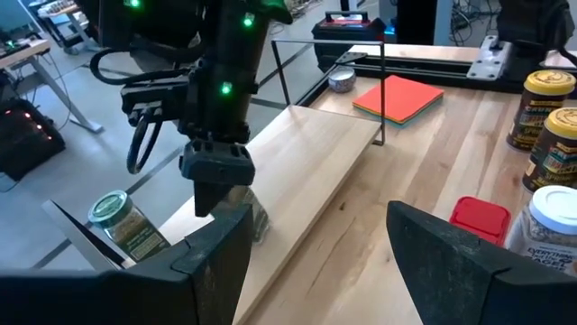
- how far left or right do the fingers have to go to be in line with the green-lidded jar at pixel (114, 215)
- Best guess: 19.8 cm left.
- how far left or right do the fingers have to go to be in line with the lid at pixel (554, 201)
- Best guess: 22.2 cm right.
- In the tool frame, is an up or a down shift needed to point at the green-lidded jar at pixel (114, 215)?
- It's down.
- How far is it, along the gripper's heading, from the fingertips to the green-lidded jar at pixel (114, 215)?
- 17.5 cm more.
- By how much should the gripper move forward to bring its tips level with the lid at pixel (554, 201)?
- Close to 13.3 cm.
